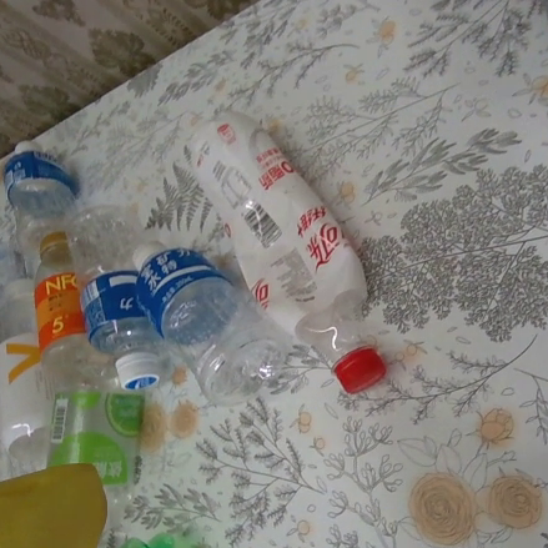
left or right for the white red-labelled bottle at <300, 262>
left

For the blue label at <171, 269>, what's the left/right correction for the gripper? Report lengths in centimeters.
12.2 centimeters to the left

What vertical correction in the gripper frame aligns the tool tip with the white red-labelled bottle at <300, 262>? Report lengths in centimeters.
4.9 centimeters down

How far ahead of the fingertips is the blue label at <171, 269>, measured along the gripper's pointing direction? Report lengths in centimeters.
approx. 26.1 centimeters

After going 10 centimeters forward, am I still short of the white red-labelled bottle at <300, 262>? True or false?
true

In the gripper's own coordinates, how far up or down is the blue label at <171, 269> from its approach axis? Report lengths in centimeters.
5.8 centimeters down

